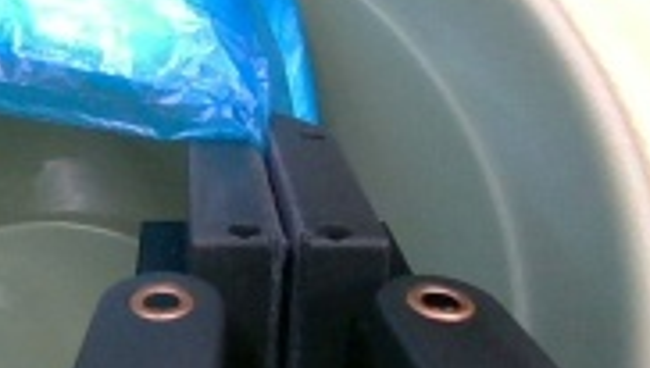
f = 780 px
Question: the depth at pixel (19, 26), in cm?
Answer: 10 cm.

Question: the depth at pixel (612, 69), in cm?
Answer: 45 cm.

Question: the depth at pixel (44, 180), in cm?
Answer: 28 cm.

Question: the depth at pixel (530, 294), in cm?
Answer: 15 cm.

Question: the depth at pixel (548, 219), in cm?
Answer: 15 cm.

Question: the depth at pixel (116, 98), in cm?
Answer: 11 cm.

